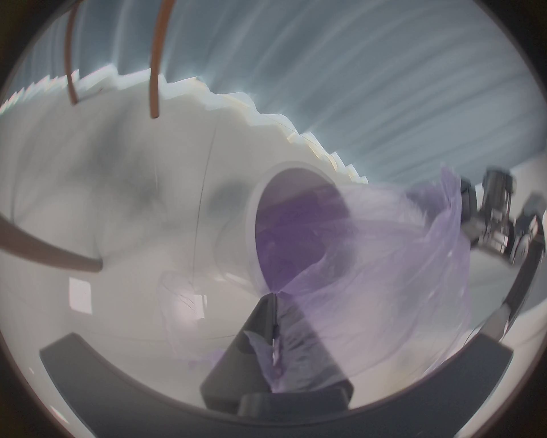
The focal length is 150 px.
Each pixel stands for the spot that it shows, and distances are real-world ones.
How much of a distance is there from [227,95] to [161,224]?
1.859 feet

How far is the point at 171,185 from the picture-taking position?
0.312m

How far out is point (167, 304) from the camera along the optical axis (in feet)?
0.800

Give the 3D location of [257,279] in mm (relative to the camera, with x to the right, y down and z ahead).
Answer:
(-15, 55, 130)

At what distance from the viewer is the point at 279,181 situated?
22.1cm

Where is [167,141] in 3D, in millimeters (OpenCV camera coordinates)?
(-292, -217, 325)

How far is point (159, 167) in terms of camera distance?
301mm

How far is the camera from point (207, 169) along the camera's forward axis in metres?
0.378

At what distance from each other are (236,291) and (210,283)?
0.067m

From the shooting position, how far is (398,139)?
0.571 metres

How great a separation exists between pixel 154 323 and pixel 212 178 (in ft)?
1.235

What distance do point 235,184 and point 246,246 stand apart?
1.059 feet

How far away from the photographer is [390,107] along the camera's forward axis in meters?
0.433

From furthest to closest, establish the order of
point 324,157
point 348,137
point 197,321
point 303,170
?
point 324,157 > point 348,137 > point 197,321 > point 303,170

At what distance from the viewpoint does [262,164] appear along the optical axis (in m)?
0.498

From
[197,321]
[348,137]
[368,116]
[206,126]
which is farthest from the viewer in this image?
[348,137]

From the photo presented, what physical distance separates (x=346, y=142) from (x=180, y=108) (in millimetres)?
741

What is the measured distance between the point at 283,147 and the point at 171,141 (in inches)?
16.80

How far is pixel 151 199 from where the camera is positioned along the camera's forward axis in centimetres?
27.7

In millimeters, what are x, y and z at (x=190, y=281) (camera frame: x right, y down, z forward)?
(-185, 136, 287)

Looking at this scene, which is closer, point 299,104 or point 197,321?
point 197,321

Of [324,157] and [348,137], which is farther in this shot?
[324,157]

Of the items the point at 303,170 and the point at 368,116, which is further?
the point at 368,116
